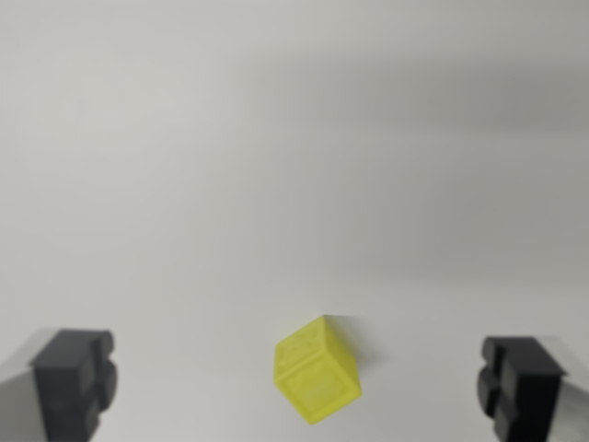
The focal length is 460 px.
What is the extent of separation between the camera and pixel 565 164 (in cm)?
38.6

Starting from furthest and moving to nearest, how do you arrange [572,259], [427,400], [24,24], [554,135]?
[427,400], [572,259], [554,135], [24,24]

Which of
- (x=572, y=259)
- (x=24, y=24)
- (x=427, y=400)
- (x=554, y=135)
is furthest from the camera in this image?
(x=427, y=400)

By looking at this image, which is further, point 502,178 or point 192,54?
point 502,178

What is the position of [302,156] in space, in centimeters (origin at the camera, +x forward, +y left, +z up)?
(38.0, 0.0, 5.5)

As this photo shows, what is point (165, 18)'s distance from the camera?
13.67 inches

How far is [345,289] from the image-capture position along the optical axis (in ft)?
1.371

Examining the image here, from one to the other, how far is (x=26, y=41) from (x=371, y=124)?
269 millimetres

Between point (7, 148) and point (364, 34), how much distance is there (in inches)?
11.60

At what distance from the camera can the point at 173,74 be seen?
0.359 metres

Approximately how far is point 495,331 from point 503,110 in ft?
0.659

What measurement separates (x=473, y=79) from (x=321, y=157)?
0.132 meters

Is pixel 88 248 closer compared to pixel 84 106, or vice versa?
pixel 84 106

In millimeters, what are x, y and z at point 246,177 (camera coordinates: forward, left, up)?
(385, 46, 38)

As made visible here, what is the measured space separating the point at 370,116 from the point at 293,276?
6.00 inches

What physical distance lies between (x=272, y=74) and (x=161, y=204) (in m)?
0.141

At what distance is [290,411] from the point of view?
0.457 metres

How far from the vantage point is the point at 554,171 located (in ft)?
1.273

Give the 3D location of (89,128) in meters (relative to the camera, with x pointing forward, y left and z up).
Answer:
(0.371, 0.167, 0.075)

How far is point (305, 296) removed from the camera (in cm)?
41.9

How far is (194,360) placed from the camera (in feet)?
1.436

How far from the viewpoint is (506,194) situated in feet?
1.290

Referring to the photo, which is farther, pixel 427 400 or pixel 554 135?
pixel 427 400
